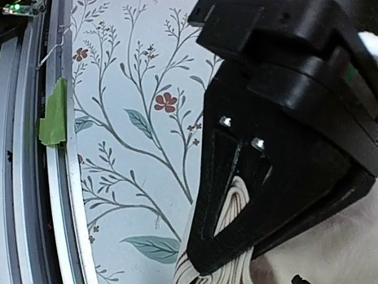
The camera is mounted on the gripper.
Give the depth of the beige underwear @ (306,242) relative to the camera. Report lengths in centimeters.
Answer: The camera is 13.3 cm from the beige underwear @ (306,242).
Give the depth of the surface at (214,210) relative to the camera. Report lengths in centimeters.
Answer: The camera is 11.3 cm from the surface at (214,210).
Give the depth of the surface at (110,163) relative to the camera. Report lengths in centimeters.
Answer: The camera is 16.9 cm from the surface at (110,163).
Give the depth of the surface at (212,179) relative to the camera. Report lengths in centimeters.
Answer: The camera is 11.3 cm from the surface at (212,179).
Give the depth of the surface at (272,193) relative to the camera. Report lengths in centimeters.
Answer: The camera is 8.3 cm from the surface at (272,193).
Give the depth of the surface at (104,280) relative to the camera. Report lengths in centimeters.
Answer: The camera is 13.8 cm from the surface at (104,280).
